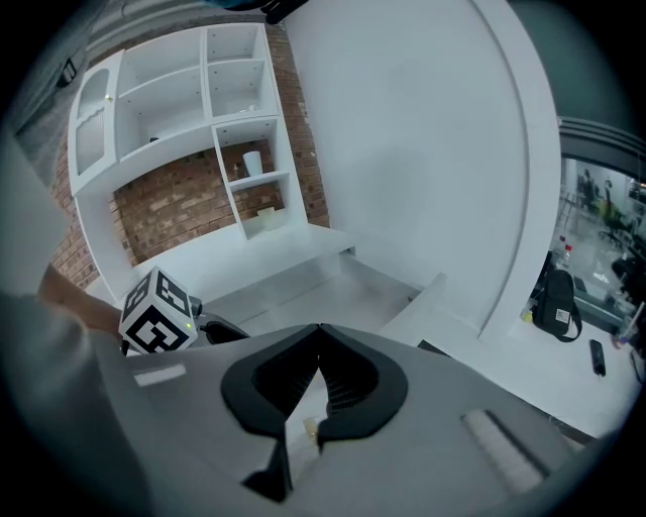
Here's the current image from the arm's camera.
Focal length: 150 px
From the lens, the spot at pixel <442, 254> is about 50.6 cm away.
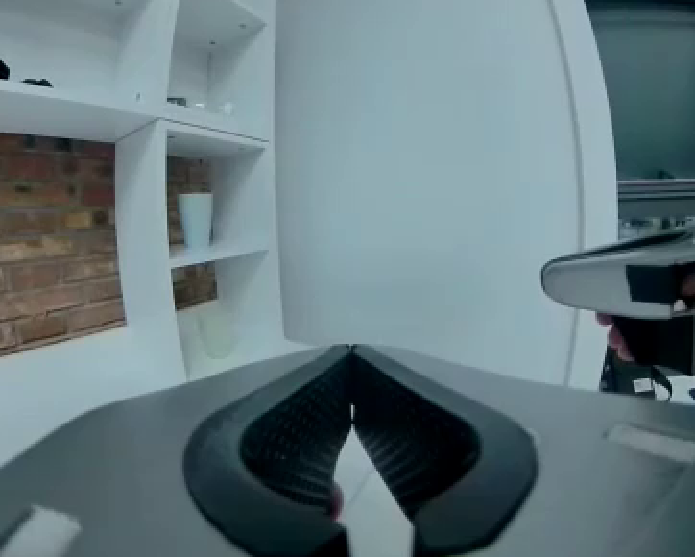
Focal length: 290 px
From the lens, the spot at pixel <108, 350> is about 53.7 cm away.
